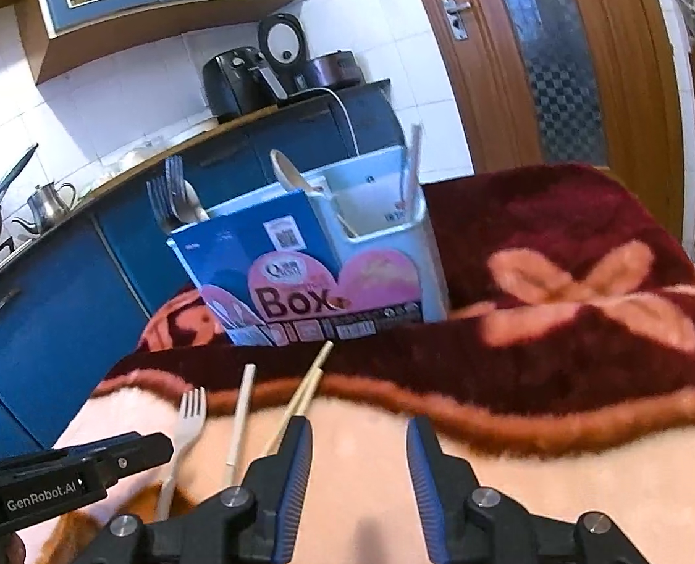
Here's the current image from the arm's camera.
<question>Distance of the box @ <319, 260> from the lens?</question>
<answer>9.3 in.</answer>
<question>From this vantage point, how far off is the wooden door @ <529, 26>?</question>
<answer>38.9 in.</answer>
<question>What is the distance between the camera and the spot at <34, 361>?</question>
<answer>21.2 in.</answer>
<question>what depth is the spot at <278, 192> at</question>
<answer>11.3 in.</answer>
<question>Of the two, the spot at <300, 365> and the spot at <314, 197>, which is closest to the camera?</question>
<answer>The spot at <314, 197>.</answer>
